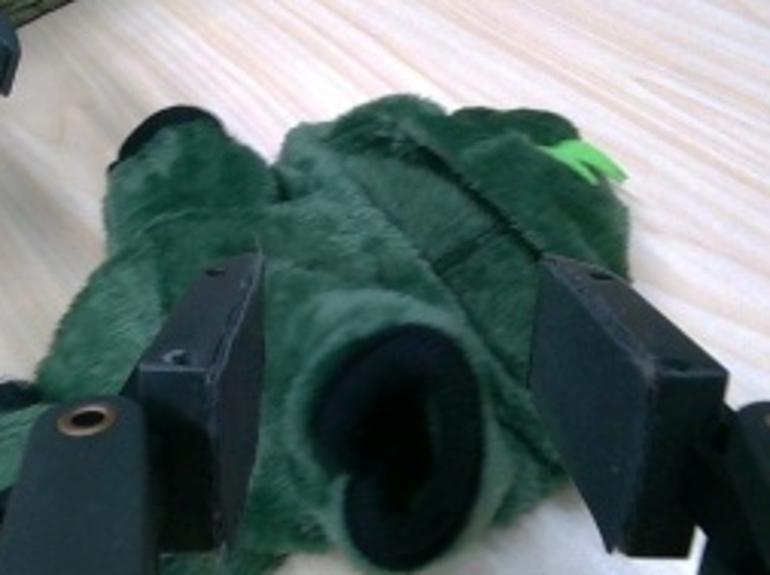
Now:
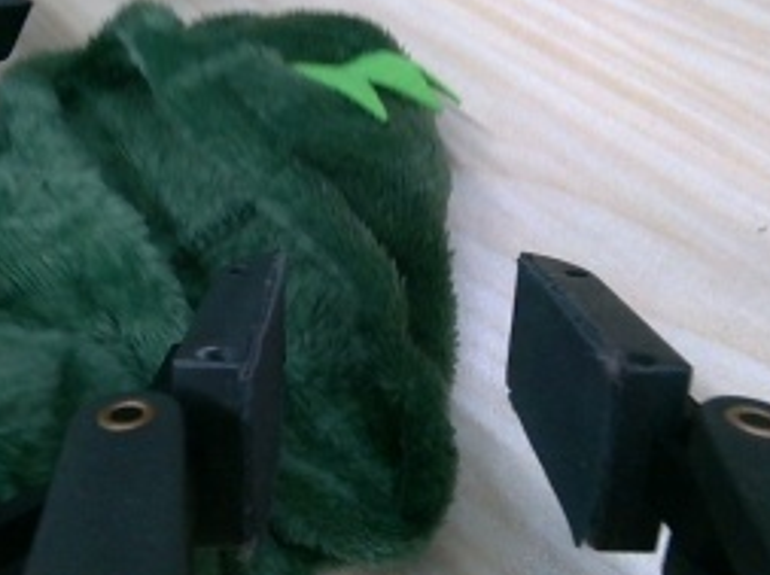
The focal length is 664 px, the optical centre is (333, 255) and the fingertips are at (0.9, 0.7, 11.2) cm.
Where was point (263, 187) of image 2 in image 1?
[531, 221]
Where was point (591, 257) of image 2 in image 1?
[726, 294]
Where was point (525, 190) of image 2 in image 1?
[670, 243]
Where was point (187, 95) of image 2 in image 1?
[480, 161]
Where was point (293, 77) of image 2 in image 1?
[540, 153]
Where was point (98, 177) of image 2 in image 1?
[387, 211]
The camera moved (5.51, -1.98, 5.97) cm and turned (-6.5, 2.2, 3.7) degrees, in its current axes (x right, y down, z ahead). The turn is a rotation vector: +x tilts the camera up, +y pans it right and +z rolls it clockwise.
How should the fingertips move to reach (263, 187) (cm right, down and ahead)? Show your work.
In image 1: (531, 221)
Lens distortion: small
Corrected for the turn = (531, 221) rotated by (6.5, -2.2, -3.7) degrees = (501, 134)
Parallax in x = 501 - 263 = 238 px
Pixels from centre = 501 - 333 = 168 px
Depth = (focal length · move right - pixels from centre · move ahead) / parallax = (664 · 5.51 - 168 · 5.97) / 238 = (3658.64 - 1002.96) / 238 = 2655.68 / 238 = 11.2 cm
Right of the camera = (x - centre x) · depth / focal length = (263 - 333) · 11.2 / 664 = -1.2 cm
Down from the camera = (y - centre y) · depth / focal length = (187 - 255) · 11.2 / 664 = -1.1 cm
Offset = (right, down, depth) - fingertips = (-1.2, -1.1, 11.2) - (0.9, 0.7, 11.2) = (-2.1, -1.8, 0.0) cm
Would closing now pinch that exact spot? maybe
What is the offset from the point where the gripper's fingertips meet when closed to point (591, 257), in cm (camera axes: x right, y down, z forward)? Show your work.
In image 1: (726, 294)
Lens distortion: small
Corrected for the turn = (726, 294) rotated by (6.5, -2.2, -3.7) degrees = (692, 194)
Parallax in x = 692 - 591 = 101 px
Pixels from centre = 692 - 333 = 359 px
Depth = (focal length · move right - pixels from centre · move ahead) / parallax = (664 · 5.51 - 359 · 5.97) / 101 = (3658.64 - 2143.23) / 101 = 1515.41 / 101 = 15.0 cm
Right of the camera = (x - centre x) · depth / focal length = (591 - 333) · 15.0 / 664 = 5.8 cm
Down from the camera = (y - centre y) · depth / focal length = (257 - 255) · 15.0 / 664 = 0.0 cm
Offset = (right, down, depth) - fingertips = (5.8, 0.0, 15.0) - (0.9, 0.7, 11.2) = (4.9, -0.7, 3.8) cm
Would closing now pinch that exact spot? no
